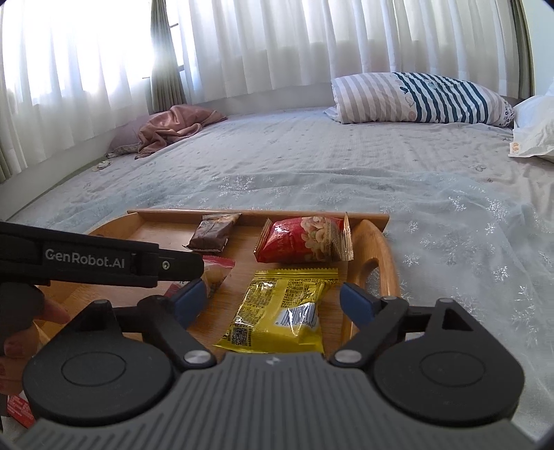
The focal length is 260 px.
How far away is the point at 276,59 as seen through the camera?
131.7 centimetres

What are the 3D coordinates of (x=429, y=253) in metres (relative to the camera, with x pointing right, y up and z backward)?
(0.152, -0.032, -0.220)

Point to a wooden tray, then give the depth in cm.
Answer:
(381,242), 20.5 cm

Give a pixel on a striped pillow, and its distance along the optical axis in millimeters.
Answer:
(422, 97), 848 millimeters

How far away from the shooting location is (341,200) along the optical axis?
348 millimetres

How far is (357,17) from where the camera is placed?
104.1cm

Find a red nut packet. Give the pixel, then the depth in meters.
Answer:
(305,239), 0.223 meters

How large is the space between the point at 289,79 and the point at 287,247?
4.690 feet

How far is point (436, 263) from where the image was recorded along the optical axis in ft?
0.68

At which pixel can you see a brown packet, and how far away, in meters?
(213,232), 0.276 meters

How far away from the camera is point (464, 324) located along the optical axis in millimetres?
65

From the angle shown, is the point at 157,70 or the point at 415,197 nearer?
the point at 415,197

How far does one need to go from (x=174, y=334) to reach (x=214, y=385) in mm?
25

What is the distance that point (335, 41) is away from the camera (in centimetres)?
116.9

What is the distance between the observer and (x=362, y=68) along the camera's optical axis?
1.20 m

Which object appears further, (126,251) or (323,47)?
(323,47)

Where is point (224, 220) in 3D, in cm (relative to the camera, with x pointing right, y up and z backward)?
(-5.8, 0.0, -29.6)

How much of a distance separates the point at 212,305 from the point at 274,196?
218 millimetres

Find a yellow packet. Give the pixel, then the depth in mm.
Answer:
(280,308), 177 mm

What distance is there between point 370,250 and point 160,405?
20.1cm

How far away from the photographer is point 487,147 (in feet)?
1.79

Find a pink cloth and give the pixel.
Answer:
[173,125]

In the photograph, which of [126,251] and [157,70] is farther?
[157,70]
